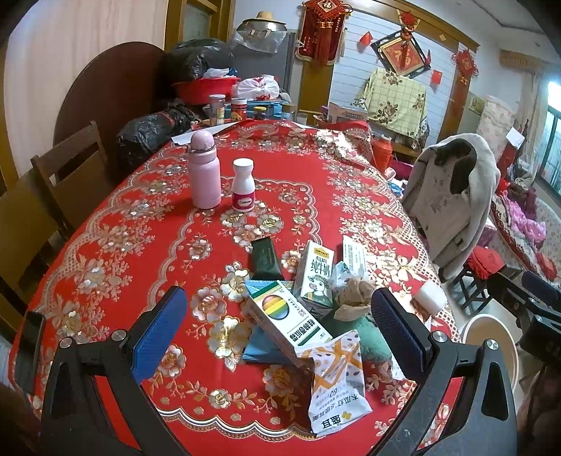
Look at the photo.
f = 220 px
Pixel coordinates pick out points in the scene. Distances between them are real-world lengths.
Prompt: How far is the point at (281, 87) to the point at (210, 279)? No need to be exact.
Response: Measured in 3D, the distance from the point at (281, 87) to the point at (210, 279) is 1902 millimetres.

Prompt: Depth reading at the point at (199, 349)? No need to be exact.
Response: The camera is separated from the point at (199, 349) by 241 millimetres.

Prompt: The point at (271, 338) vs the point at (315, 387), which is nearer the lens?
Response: Weighing the point at (271, 338) against the point at (315, 387) for camera distance, the nearer is the point at (315, 387).

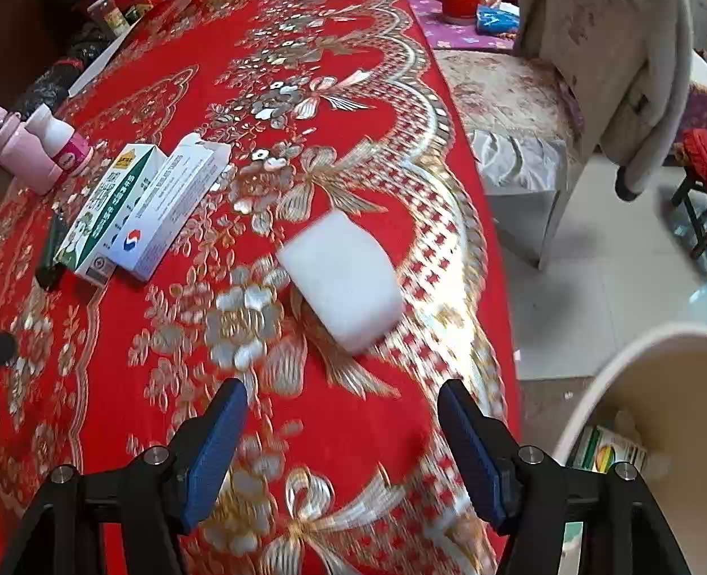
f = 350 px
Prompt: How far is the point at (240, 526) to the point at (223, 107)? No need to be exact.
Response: Measured in 3D, the distance from the point at (240, 526) to the point at (223, 107) is 340 millimetres.

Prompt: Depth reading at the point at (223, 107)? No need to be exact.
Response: The camera is separated from the point at (223, 107) by 292 millimetres.

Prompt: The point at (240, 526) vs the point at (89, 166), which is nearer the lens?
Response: Weighing the point at (240, 526) against the point at (89, 166) for camera distance, the nearer is the point at (240, 526).

